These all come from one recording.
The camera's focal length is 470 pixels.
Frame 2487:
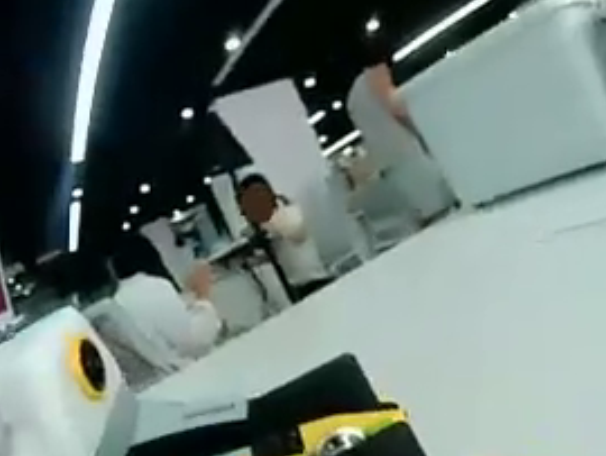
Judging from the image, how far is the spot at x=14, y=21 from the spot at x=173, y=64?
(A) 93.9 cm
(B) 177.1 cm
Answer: (B)
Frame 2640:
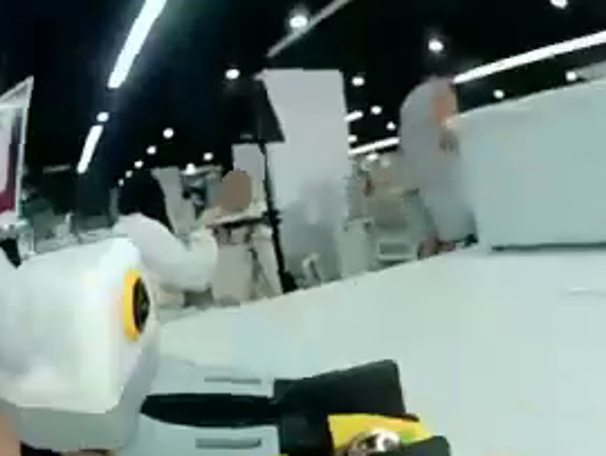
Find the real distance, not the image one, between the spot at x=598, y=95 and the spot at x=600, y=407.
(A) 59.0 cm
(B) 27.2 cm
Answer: (A)
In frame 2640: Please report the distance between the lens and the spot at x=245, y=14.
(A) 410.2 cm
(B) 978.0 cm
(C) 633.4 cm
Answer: (A)
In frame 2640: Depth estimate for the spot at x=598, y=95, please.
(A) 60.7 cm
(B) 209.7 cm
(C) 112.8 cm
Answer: (A)
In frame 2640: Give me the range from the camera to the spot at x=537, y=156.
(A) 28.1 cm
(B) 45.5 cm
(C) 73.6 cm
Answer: (C)
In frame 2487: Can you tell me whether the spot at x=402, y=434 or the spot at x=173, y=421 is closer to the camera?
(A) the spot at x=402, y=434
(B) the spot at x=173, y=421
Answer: (A)
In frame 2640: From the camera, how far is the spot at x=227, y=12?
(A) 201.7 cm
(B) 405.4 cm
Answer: (B)
